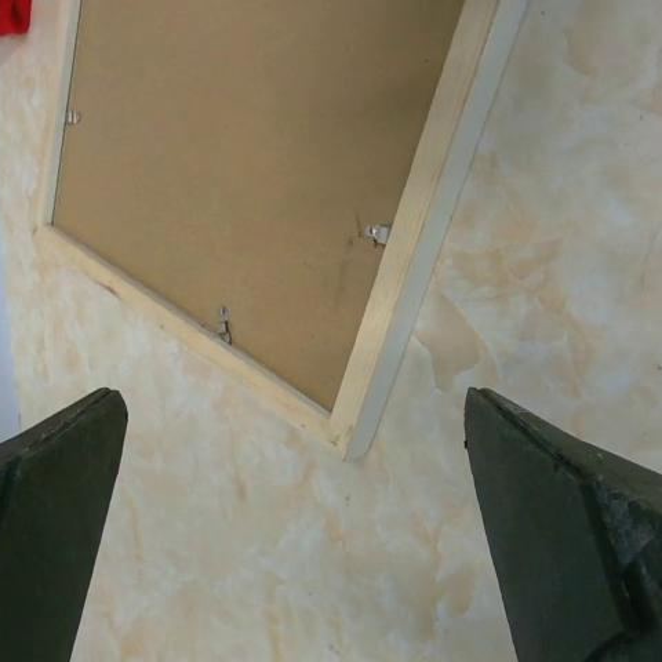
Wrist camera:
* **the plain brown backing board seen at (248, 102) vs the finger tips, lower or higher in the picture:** Higher
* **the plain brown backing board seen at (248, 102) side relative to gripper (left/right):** Left
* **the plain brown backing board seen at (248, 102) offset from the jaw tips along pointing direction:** 23.0cm
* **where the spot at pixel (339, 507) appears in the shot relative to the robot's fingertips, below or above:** Below
